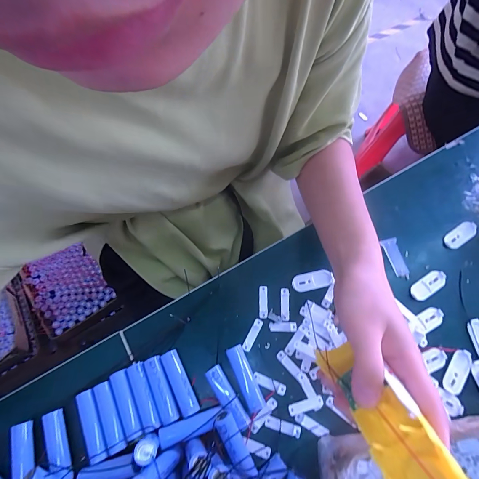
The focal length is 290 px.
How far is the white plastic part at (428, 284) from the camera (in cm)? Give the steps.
Endpoints: (412, 297), (445, 273)
Actual span ≈ 5.0 cm
Apparent span = √((445 - 412)² + (297 - 273)²) = 41 px
Distance = focal length · actual span / apparent span = 290 · 5.0 / 41 = 35.4 cm
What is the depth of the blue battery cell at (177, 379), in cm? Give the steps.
Endpoints: (167, 351), (192, 415)
Actual span ≈ 7.3 cm
Apparent span = √((192 - 167)² + (415 - 351)²) = 69 px
Distance = focal length · actual span / apparent span = 290 · 7.3 / 69 = 30.7 cm
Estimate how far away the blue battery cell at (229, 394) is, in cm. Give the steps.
Endpoints: (210, 368), (245, 429)
Actual span ≈ 7.2 cm
Apparent span = √((245 - 210)² + (429 - 368)²) = 70 px
Distance = focal length · actual span / apparent span = 290 · 7.2 / 70 = 29.8 cm
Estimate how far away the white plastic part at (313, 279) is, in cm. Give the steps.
Endpoints: (291, 285), (333, 276)
Actual span ≈ 5.2 cm
Apparent span = √((333 - 291)² + (285 - 276)²) = 43 px
Distance = focal length · actual span / apparent span = 290 · 5.2 / 43 = 35.1 cm
